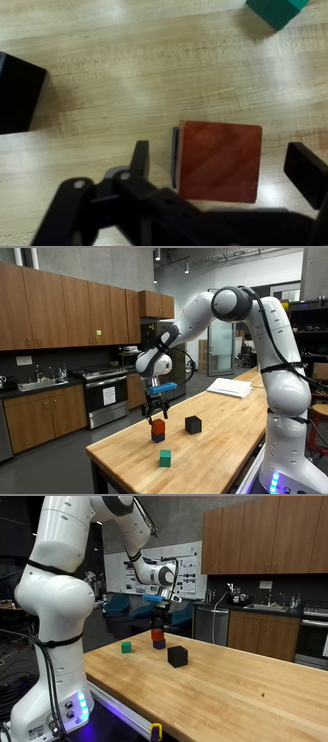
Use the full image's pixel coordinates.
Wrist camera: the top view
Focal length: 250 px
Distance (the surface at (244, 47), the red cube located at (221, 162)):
5.8 in
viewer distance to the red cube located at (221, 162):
6.3 in
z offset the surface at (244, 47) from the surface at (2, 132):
1.5 in
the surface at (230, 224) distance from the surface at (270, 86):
8.0 in
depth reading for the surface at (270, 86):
10.1 in
